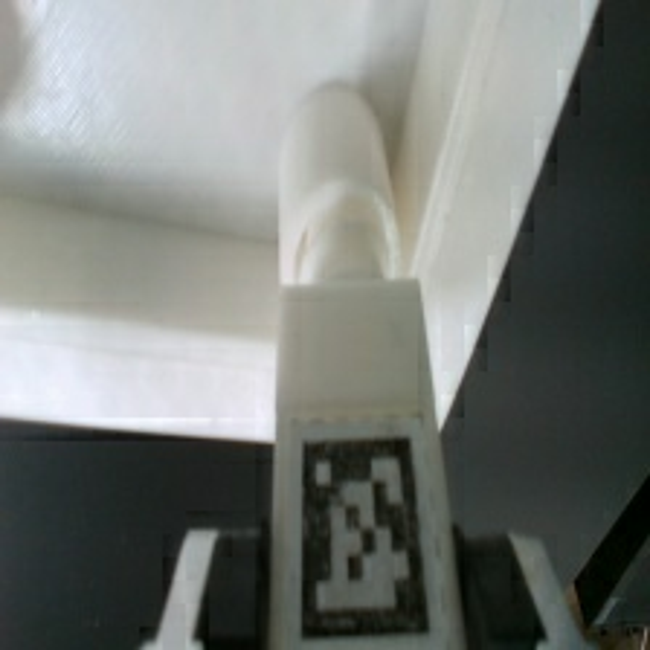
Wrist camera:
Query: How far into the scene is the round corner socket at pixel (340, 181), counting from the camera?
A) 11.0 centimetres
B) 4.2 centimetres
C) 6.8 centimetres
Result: A
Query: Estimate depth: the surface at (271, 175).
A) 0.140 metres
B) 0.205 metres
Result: A
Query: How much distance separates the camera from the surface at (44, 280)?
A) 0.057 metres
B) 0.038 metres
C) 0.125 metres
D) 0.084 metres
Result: C
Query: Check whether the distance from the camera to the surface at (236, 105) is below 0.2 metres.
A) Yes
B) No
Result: A
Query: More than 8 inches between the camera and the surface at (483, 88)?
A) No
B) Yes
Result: A
